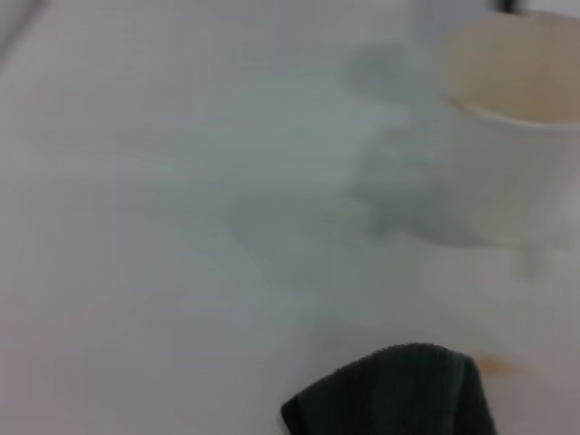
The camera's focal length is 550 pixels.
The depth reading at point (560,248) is 24.9 cm.
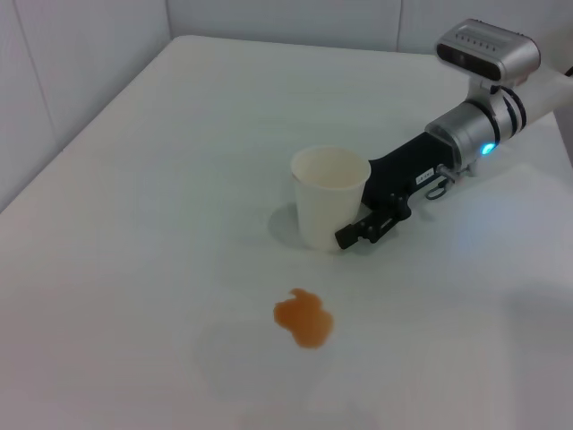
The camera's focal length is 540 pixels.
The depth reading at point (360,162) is 50.0 cm.
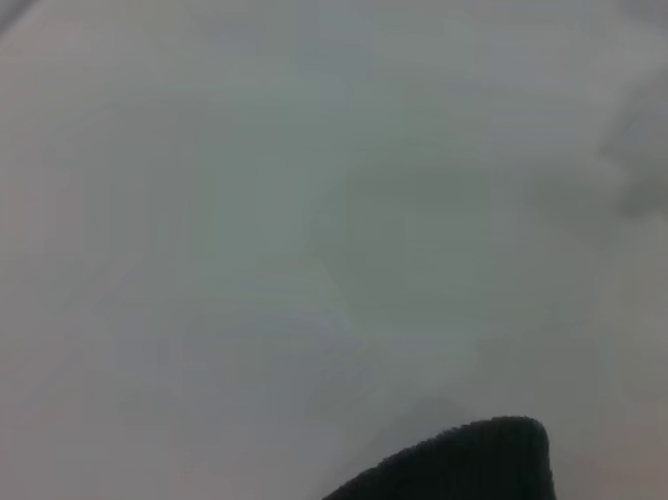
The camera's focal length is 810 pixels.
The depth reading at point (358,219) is 27.7 cm.
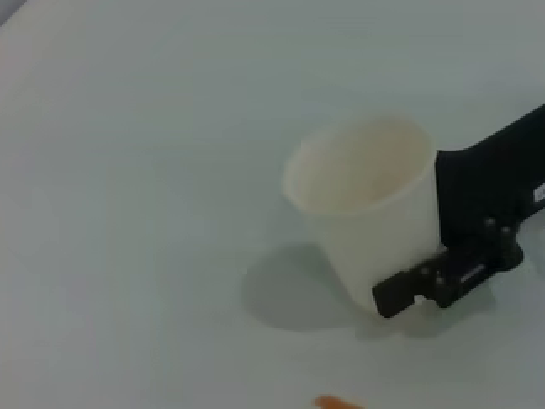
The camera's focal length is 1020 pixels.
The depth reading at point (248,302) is 54.1 cm.
